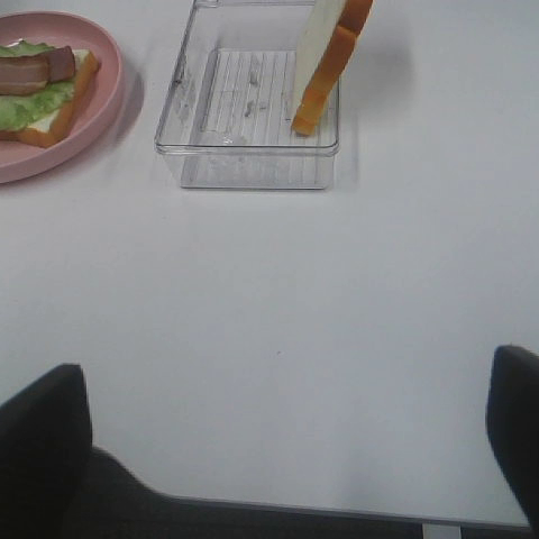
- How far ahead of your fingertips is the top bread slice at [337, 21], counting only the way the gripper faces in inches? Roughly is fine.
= 12
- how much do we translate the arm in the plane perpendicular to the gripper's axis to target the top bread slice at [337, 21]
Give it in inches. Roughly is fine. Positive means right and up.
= (2, 3)
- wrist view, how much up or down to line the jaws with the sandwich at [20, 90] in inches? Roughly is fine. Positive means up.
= 1
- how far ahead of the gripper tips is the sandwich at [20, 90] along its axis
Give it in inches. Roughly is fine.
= 15
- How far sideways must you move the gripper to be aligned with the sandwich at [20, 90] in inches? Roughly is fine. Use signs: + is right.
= -8
